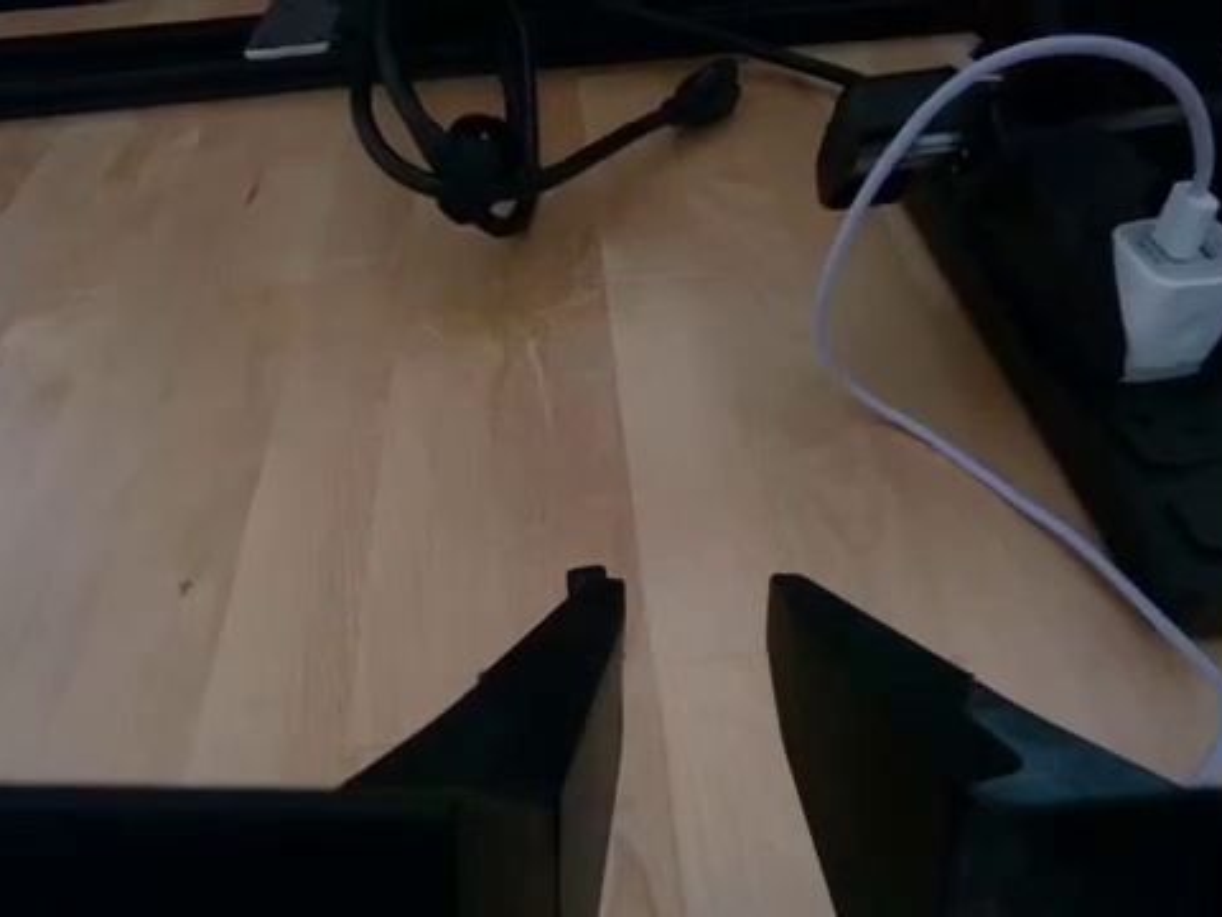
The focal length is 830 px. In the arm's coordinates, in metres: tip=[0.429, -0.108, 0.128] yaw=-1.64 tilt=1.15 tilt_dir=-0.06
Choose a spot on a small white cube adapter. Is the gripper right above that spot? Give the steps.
Small white cube adapter: at (1185, 266)
Going straight down, the gripper lands: below the picture
Error right in the picture ≈ 0.154 m
Error up in the picture ≈ 0.145 m
Picture right, in the arm's axes = (cos(yaw), sin(yaw)) = (cos(-1.64), sin(-1.64)) = (-0.069, -0.998)
Picture up, in the arm's axes = (-sin(yaw), cos(yaw)) = (0.998, -0.069)
Move = error right × picture right + error up × picture up = 0.154 × (-0.069, -0.998) + 0.145 × (0.998, -0.069) = (0.134, -0.164) m
Goal = tip + move = (0.429, -0.108) + (0.134, -0.164) = (0.563, -0.272) m
Distance to move = √(0.134² + (-0.164)²) = 0.212 m
Lined up (within 0.02 m)? 0.212 ≥ 0.02, so no
